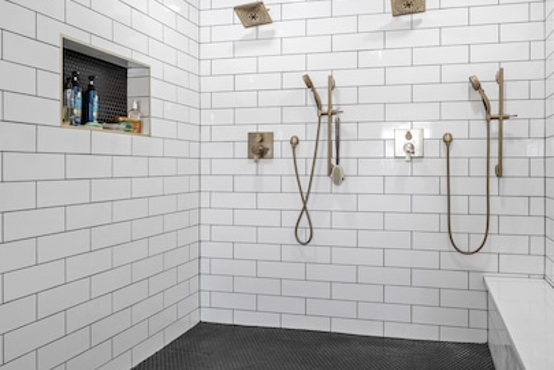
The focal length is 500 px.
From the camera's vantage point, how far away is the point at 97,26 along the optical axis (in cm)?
246

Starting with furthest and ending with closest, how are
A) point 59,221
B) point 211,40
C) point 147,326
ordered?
point 211,40, point 147,326, point 59,221

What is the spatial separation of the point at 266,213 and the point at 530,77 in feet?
6.00

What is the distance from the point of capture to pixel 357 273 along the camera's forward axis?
3211 millimetres

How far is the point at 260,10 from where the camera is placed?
10.3 ft

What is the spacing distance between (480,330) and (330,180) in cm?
129

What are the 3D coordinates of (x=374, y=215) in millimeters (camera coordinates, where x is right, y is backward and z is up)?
(613, -3158, -191)

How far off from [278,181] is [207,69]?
926 millimetres

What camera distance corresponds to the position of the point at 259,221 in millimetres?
3389

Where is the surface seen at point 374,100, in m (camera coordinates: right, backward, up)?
(0.61, -3.12, 0.53)

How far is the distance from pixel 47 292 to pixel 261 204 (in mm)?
1510

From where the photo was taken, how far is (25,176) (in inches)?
80.7

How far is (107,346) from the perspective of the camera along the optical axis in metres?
2.59

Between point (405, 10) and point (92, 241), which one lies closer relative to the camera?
point (92, 241)

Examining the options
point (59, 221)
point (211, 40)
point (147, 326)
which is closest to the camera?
point (59, 221)

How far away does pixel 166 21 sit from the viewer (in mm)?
3048

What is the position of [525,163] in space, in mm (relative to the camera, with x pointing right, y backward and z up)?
(1462, -2894, 125)

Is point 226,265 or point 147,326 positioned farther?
point 226,265

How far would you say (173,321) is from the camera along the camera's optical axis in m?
3.19

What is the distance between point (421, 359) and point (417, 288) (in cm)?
45

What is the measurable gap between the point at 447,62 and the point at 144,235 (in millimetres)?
2057

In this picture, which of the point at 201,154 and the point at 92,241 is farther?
the point at 201,154

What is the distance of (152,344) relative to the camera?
298 centimetres
